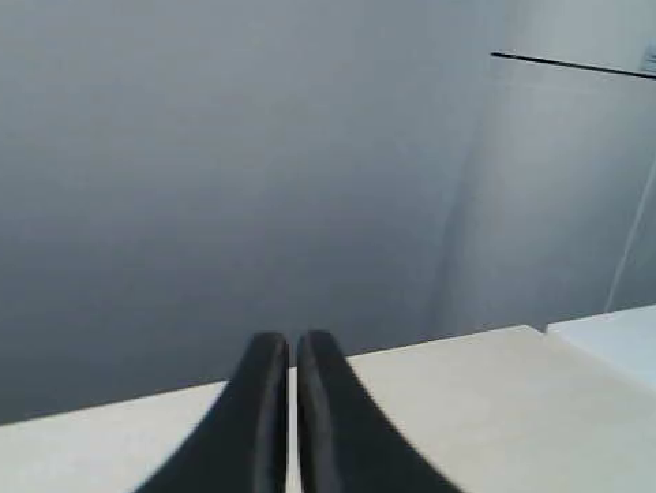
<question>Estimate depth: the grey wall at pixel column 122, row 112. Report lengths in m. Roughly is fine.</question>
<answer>0.89 metres, roughly.</answer>
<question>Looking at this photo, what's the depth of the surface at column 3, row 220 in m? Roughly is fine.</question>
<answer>Maybe 0.86 metres.</answer>
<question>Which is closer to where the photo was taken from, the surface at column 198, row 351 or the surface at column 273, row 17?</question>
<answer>the surface at column 273, row 17</answer>
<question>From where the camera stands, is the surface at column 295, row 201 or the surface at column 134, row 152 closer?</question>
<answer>That's the surface at column 134, row 152.</answer>
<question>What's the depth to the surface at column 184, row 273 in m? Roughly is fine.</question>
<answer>The camera is 1.05 metres from the surface at column 184, row 273.</answer>
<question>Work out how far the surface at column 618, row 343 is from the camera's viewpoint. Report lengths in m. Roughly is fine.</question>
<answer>Close to 1.05 metres.</answer>
